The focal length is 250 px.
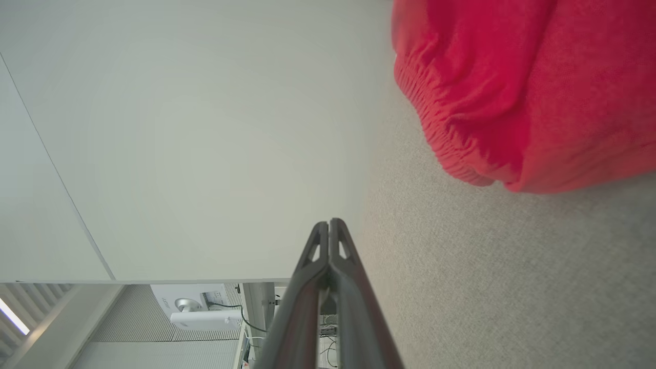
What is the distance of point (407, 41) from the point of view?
13.3cm

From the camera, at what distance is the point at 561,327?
0.399 feet

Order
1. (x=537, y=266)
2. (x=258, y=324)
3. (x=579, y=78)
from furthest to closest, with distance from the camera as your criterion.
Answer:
(x=258, y=324), (x=537, y=266), (x=579, y=78)

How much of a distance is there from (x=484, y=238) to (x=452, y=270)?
4.5 centimetres

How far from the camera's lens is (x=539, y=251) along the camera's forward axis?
0.134m

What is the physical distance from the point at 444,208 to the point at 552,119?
0.129 metres

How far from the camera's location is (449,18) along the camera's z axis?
12.1 cm

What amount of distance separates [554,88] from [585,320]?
4.21 inches

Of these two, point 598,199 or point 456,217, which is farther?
point 456,217

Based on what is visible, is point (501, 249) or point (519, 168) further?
point (501, 249)

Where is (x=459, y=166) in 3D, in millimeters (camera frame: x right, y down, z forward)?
(70, -9, 133)

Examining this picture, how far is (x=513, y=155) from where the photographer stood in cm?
11.8

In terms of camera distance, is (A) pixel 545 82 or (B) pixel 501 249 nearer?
(A) pixel 545 82

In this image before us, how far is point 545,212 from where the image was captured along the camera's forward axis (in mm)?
131

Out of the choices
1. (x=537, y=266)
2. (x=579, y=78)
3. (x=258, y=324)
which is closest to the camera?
(x=579, y=78)

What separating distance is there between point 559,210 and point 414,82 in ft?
0.324

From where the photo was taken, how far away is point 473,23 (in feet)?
0.384

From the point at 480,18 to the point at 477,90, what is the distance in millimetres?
33

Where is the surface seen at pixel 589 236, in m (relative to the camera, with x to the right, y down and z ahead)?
(0.119, 0.024, 0.110)

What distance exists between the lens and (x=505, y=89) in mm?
115

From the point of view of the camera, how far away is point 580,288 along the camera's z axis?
4.46 inches

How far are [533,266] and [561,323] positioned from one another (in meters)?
0.029

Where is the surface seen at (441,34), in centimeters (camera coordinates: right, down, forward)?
(5.7, -7.5, 12.5)
